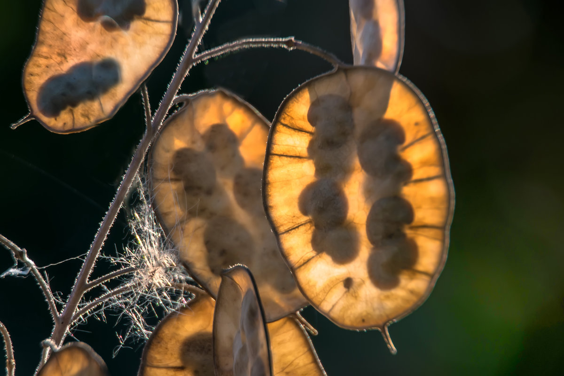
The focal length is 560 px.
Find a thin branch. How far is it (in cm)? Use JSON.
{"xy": [267, 43], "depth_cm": 9.4}
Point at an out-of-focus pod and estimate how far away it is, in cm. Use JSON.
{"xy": [219, 196], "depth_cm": 9.4}
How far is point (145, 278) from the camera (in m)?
0.10
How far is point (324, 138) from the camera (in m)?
0.08
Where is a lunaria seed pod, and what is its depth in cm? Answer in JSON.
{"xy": [359, 195], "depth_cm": 8.4}
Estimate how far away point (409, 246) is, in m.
0.08
